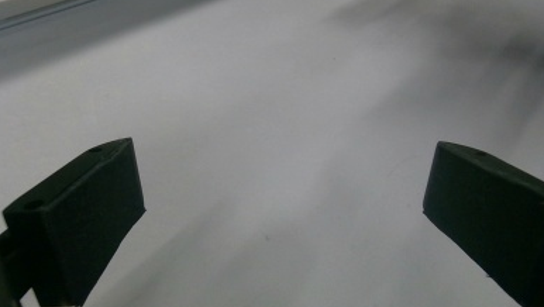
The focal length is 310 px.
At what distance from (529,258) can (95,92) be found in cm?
18.5

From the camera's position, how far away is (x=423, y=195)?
0.149 metres

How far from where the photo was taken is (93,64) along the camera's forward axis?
6.77 inches

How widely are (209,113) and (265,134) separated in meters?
0.032

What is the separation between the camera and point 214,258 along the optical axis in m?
0.119

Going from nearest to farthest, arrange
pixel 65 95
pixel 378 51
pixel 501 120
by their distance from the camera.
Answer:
pixel 65 95, pixel 501 120, pixel 378 51

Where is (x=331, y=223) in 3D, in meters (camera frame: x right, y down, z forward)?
(0.026, 0.031, 0.134)

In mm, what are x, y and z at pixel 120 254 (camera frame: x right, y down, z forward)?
(-58, 39, 115)

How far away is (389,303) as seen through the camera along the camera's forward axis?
0.117m

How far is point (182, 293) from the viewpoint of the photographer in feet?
0.360

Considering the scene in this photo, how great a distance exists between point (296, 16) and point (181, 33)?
8.5 cm

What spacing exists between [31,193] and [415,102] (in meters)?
0.190

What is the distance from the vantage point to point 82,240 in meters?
0.066

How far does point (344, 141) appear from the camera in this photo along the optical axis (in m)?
0.162

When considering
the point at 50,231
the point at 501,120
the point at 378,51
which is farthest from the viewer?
the point at 378,51

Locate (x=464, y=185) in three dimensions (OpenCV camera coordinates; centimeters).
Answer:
(5.0, 0.8, 8.1)

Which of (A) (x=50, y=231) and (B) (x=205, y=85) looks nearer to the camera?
(A) (x=50, y=231)

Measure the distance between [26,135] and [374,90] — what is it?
0.614 feet

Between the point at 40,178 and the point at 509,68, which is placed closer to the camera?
the point at 40,178

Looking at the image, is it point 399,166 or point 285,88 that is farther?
point 285,88

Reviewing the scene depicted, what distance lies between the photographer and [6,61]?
0.540 ft

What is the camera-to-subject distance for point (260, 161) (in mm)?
148

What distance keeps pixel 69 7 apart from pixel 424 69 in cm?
23.7
